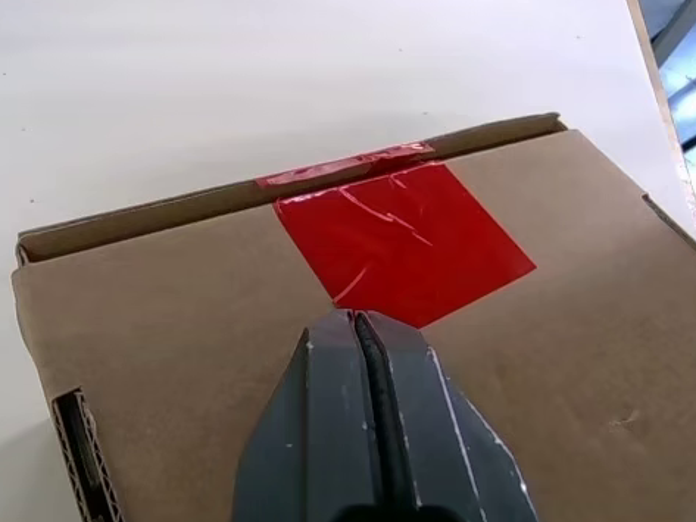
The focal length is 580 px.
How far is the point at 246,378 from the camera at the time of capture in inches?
3.85

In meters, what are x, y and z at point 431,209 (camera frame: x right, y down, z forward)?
(0.019, -0.012, 0.137)

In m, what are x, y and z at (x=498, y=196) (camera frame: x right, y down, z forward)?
(0.037, -0.016, 0.146)

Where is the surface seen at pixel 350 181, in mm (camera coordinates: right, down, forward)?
(1, -19, 139)

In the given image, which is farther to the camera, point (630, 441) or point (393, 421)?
point (630, 441)

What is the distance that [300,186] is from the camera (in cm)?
13.3

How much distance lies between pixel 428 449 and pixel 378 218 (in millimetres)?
75

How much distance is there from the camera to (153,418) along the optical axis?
0.090m

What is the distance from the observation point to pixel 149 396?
0.092 metres

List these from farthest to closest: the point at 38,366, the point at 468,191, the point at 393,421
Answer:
1. the point at 468,191
2. the point at 38,366
3. the point at 393,421

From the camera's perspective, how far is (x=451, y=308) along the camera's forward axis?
0.118 m

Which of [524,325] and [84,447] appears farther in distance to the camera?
[524,325]

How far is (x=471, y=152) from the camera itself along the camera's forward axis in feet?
0.529

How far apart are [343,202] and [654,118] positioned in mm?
224

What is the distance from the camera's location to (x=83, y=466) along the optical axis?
8.4 cm

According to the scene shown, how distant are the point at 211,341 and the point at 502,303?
0.060 metres

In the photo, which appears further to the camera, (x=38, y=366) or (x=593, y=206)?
(x=593, y=206)

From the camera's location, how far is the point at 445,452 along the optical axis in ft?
0.205

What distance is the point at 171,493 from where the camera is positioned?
3.27 inches

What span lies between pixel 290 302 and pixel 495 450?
0.180ft

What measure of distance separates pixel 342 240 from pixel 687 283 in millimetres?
83

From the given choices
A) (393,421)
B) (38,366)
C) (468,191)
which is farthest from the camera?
(468,191)

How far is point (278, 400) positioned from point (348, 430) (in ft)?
0.058
